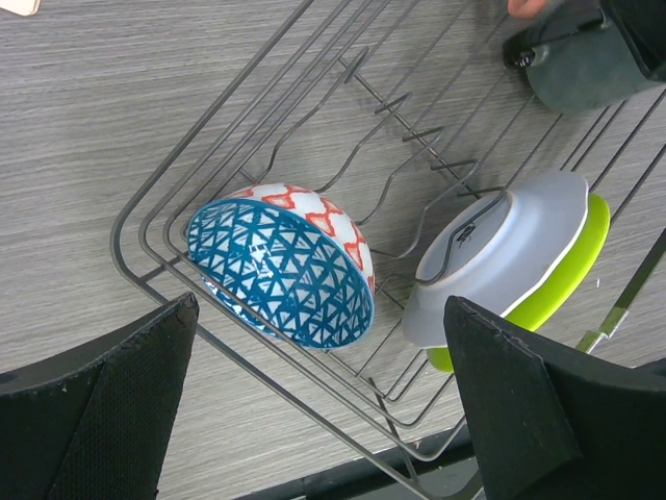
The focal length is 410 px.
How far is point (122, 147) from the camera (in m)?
0.281
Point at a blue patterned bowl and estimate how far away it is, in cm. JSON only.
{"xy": [281, 276], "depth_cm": 28.6}
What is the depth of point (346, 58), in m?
0.315
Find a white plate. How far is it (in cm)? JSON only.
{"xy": [500, 255], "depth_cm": 22.3}
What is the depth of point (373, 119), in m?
0.324
